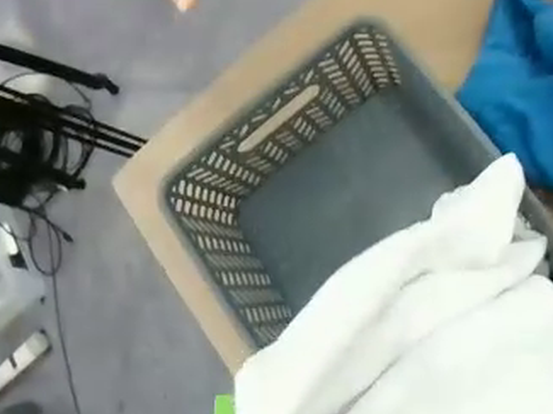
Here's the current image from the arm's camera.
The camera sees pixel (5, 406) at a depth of 178.1 cm.
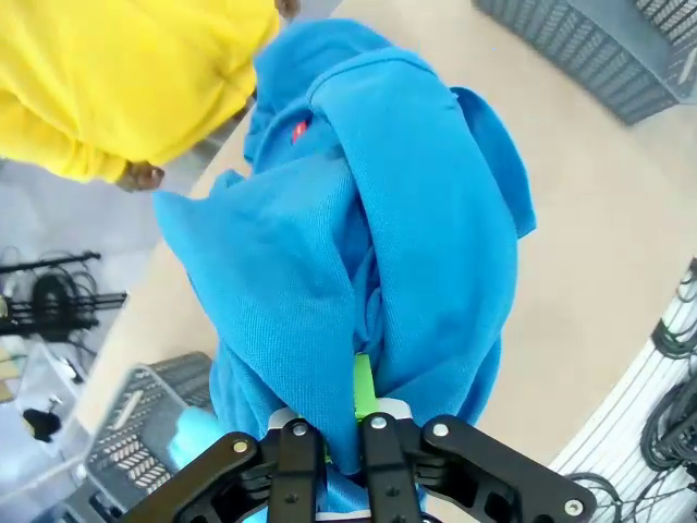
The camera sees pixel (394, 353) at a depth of 12.8 cm.
